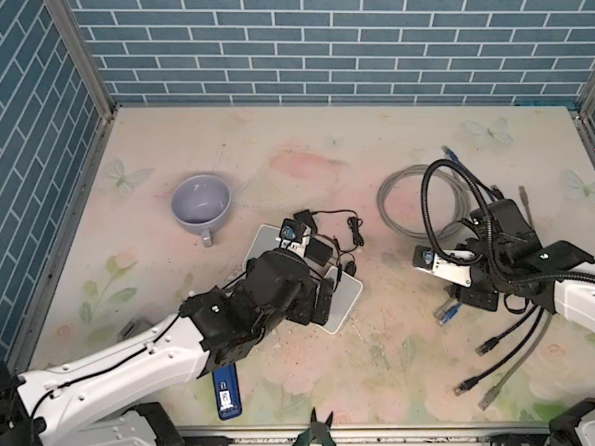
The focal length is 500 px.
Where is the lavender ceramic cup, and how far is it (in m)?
(199, 202), 1.028 m
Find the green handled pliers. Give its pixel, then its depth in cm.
(317, 429), 78.0 cm
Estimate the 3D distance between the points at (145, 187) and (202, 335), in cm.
59.5
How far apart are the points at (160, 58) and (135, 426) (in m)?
0.796
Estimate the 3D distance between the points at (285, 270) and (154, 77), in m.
0.773
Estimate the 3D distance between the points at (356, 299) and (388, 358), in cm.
11.0
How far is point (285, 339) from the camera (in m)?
0.875
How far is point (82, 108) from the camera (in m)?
1.187
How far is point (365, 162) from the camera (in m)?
1.141
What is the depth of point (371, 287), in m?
0.939
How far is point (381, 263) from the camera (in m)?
0.973
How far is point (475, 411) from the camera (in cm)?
80.7
